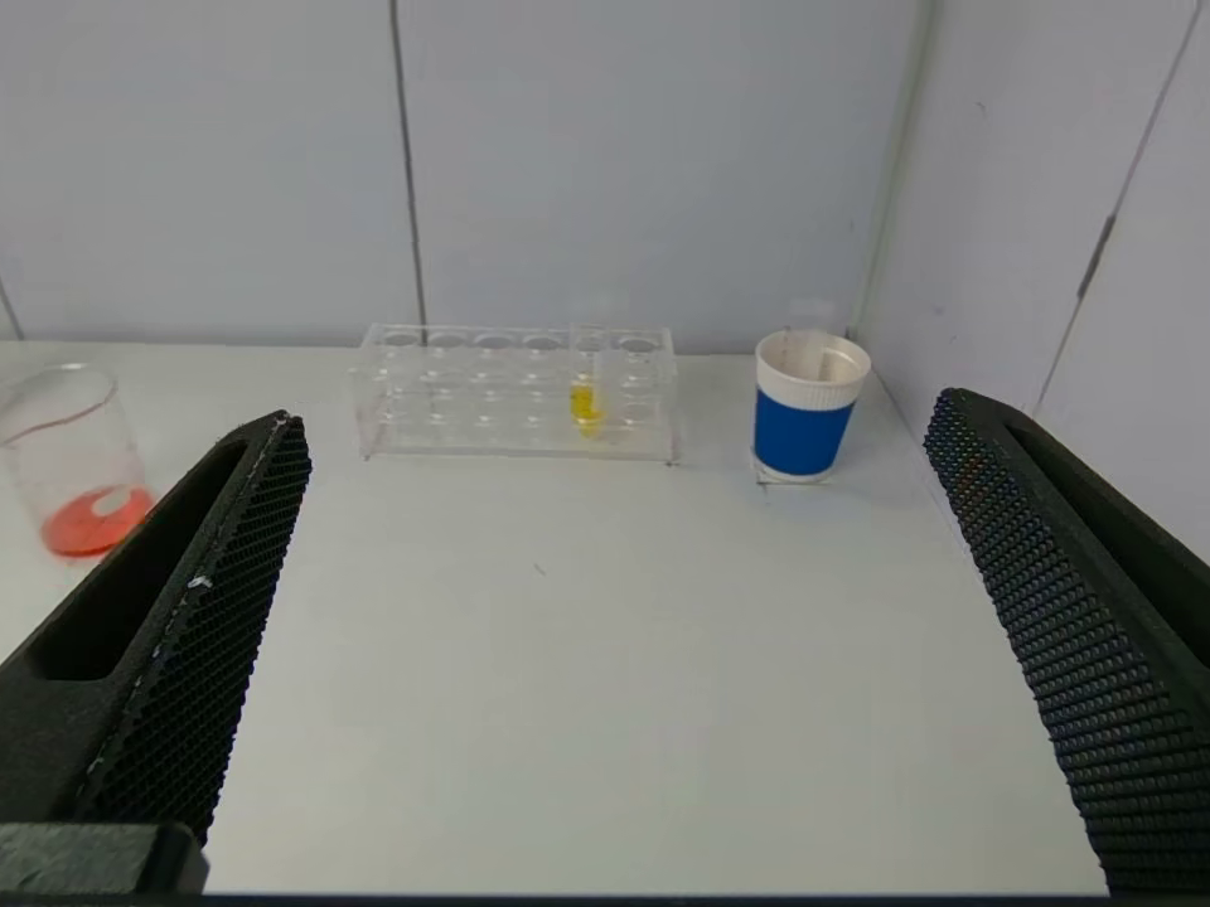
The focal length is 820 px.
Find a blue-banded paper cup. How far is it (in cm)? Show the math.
Location: (814, 367)
Opposite edges: (809, 482), (814, 330)
Span in pixels = sqrt((814 - 809)**2 + (482 - 330)**2) = 152 px
Actual span ~ 10.9 cm
Distance = focal length * actual span / span in pixels = 820 * 10.9 / 152 = 58.8 cm
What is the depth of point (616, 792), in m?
0.401
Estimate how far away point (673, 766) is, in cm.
41.2
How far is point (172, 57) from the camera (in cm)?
63.8
